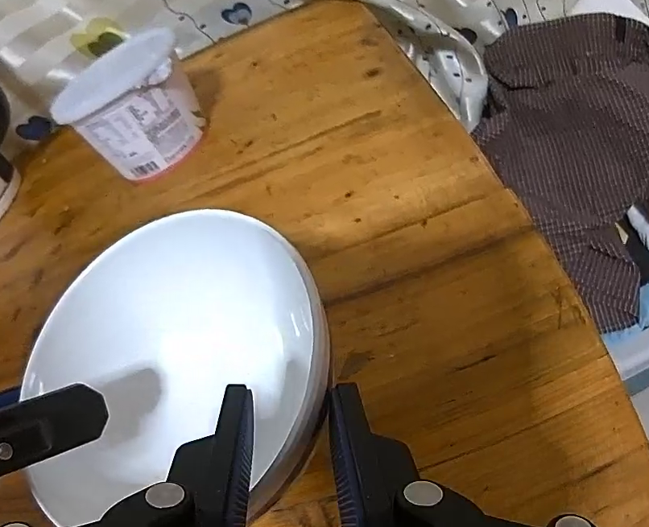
Comparing the brown shirt at pixel (624, 143) and the spot at (163, 317), the smaller distance from the camera belongs to the spot at (163, 317).
The spot at (31, 161) sits 53.3 centimetres from the camera.
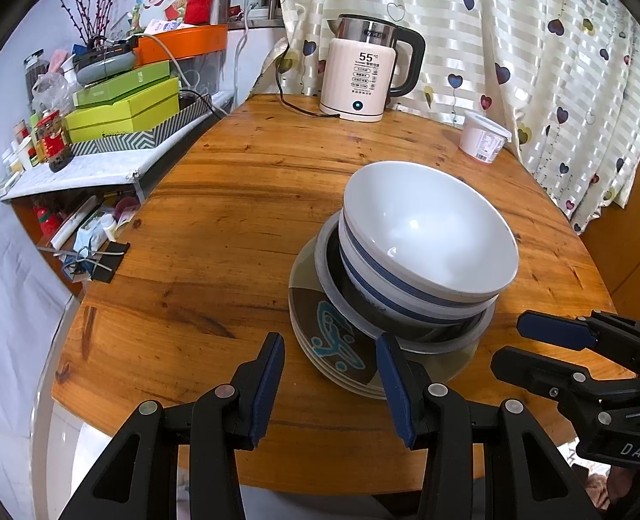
Comparing the cream electric kettle at pixel (365, 83) and the shallow metal-rimmed dish at pixel (421, 335), the smaller distance from the camera belongs to the shallow metal-rimmed dish.
The white lidded tub at pixel (483, 136) sits 42.7 centimetres from the camera.
